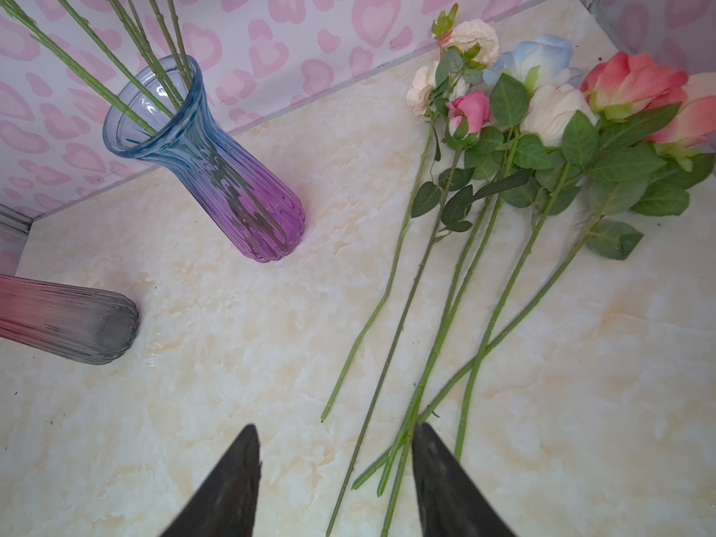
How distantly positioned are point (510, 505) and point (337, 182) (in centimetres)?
38.5

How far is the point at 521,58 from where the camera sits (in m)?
0.358

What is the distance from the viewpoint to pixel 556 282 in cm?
31.9

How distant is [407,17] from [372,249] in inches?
13.83

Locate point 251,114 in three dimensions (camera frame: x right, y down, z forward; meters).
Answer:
(-0.202, -0.271, 0.550)

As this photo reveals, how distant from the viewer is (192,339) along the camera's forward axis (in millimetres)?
409

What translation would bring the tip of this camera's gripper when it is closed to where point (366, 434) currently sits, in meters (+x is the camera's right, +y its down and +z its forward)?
(0.017, 0.110, 0.218)

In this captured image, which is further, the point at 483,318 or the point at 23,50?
the point at 23,50

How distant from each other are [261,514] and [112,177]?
2.243 feet

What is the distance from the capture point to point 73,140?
529 mm

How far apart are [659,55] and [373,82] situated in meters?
0.360

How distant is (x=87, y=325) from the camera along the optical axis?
371 millimetres

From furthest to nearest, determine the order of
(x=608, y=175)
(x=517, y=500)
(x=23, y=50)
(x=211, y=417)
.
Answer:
(x=23, y=50) > (x=211, y=417) > (x=608, y=175) > (x=517, y=500)

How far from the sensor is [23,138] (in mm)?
506

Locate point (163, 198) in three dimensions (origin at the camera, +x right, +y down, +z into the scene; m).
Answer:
(-0.367, -0.124, 0.535)

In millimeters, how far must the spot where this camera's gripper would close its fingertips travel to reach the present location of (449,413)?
243

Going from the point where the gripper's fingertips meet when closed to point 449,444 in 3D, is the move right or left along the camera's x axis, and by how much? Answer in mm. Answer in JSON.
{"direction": "right", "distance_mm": 94}

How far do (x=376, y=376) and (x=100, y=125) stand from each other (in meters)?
0.637

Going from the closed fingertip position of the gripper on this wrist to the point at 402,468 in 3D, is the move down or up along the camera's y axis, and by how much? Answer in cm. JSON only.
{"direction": "down", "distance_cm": 12.6}

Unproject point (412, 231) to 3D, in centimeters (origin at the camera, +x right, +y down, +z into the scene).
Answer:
(6.5, -4.3, 38.0)

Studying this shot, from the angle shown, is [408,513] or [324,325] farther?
[324,325]

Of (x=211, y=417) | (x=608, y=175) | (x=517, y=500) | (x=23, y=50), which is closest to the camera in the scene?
(x=517, y=500)

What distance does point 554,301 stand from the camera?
1.027 feet

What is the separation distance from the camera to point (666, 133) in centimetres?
30.3

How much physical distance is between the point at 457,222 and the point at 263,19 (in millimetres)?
394

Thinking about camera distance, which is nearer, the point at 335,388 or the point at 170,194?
the point at 335,388

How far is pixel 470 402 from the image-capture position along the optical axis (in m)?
0.300
